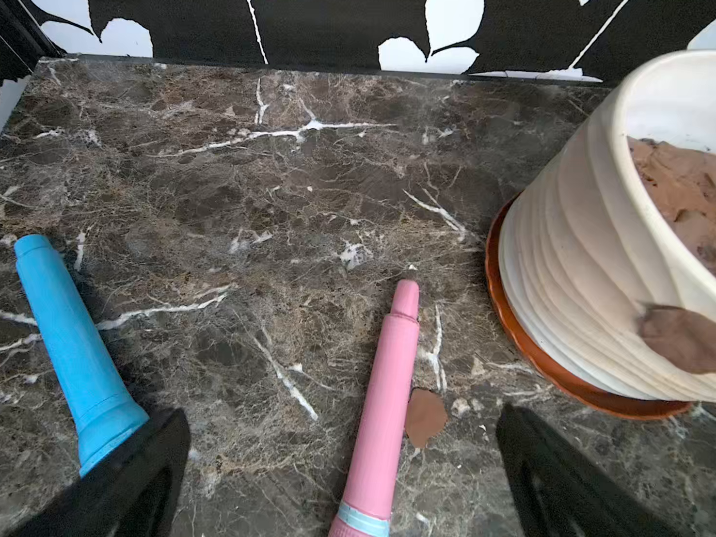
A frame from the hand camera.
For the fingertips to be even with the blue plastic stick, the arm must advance 9 cm.
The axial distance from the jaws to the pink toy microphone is 5 cm.
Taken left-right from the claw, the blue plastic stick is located 17 cm left.
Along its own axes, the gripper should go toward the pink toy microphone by 1 cm right and 16 cm down.
